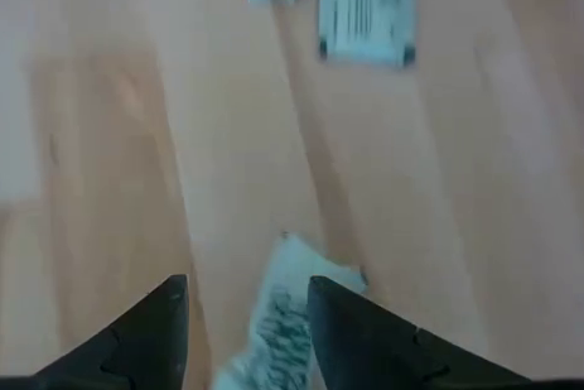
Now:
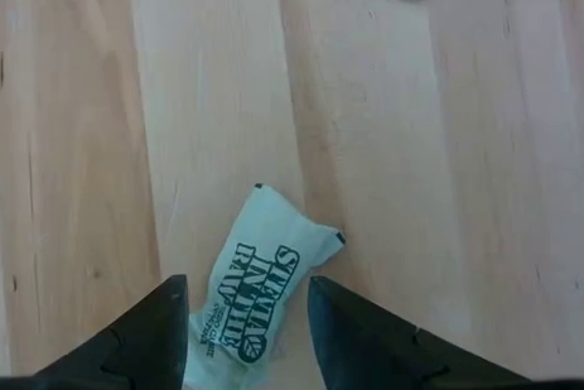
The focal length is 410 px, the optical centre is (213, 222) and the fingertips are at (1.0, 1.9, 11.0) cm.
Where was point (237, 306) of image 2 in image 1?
[277, 347]
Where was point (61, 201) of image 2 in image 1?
[111, 263]
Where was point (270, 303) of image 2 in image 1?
[307, 342]
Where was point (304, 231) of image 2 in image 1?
[328, 272]
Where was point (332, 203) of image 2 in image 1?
[351, 247]
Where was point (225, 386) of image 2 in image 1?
out of view
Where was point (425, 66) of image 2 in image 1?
[418, 124]
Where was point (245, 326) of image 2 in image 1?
[286, 365]
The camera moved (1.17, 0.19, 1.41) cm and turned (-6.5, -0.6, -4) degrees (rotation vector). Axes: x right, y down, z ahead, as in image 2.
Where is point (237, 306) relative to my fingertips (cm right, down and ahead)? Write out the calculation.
Match in image 1: (277, 347)
Lens distortion: small
With the camera's turn undone = (277, 347) rotated by (6.5, 0.6, 4) degrees = (273, 302)
Shift in x = 273 - 237 = 36 px
Pixels from centre = 273 - 213 = 60 px
Depth = (focal length * move right - pixels from centre * move ahead) / shift = (410 * 1.17 - 60 * 1.41) / 36 = (479.7 - 84.6) / 36 = 395.1 / 36 = 11.0 cm
Right of the camera = (x - centre x) * depth / focal length = (237 - 213) * 11.0 / 410 = 0.6 cm
Down from the camera = (y - centre y) * depth / focal length = (306 - 222) * 11.0 / 410 = 2.3 cm
Offset = (right, down, depth) - fingertips = (0.6, 2.3, 11.0) - (1.0, 1.9, 11.0) = (-0.4, 0.4, 0.0) cm
Is that point where the fingertips would close? yes
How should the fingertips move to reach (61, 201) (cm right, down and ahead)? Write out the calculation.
Match in image 1: (111, 263)
Lens distortion: small
With the camera's turn undone = (111, 263) rotated by (6.5, 0.6, 4) degrees = (115, 209)
Shift in x = 115 - 61 = 54 px
Pixels from centre = 115 - 213 = -98 px
Depth = (focal length * move right - pixels from centre * move ahead) / shift = (410 * 1.17 - (-98) * 1.41) / 54 = (479.7 - (-138.18)) / 54 = 617.88 / 54 = 11.4 cm
Right of the camera = (x - centre x) * depth / focal length = (61 - 213) * 11.4 / 410 = -4.2 cm
Down from the camera = (y - centre y) * depth / focal length = (201 - 222) * 11.4 / 410 = -0.6 cm
Offset = (right, down, depth) - fingertips = (-4.2, -0.6, 11.4) - (1.0, 1.9, 11.0) = (-5.2, -2.5, 0.4) cm
Is that point where the fingertips would close? no
